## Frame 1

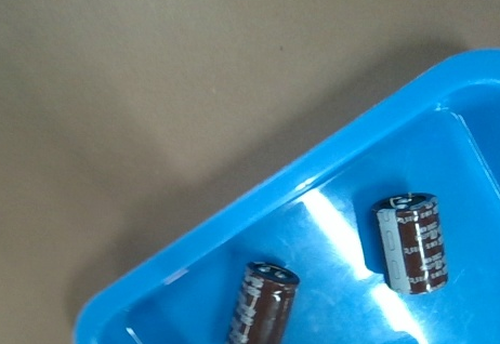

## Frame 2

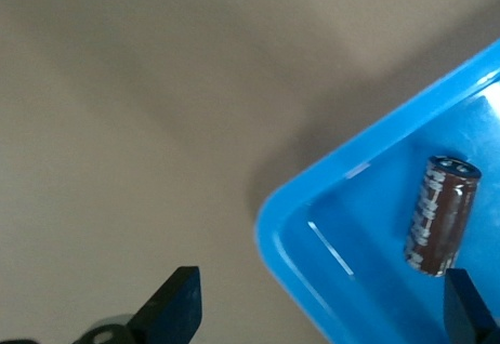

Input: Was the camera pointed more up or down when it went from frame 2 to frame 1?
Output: up
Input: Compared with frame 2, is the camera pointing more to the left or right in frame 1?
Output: right
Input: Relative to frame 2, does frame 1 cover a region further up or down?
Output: up
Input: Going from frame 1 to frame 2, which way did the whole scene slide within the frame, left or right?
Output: right
